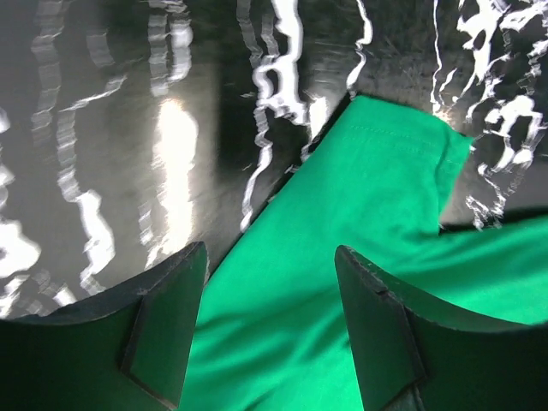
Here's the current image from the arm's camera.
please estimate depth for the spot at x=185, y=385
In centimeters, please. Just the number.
22.5
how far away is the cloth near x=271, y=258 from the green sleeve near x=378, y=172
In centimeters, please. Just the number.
8.2
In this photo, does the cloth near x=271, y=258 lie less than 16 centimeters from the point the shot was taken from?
no
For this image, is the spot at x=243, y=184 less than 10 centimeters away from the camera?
no
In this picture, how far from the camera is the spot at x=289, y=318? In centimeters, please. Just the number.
21.8
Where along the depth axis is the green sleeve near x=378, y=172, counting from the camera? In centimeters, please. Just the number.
18.8
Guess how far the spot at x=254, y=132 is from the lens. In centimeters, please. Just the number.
18.0
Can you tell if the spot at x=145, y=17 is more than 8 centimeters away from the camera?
yes
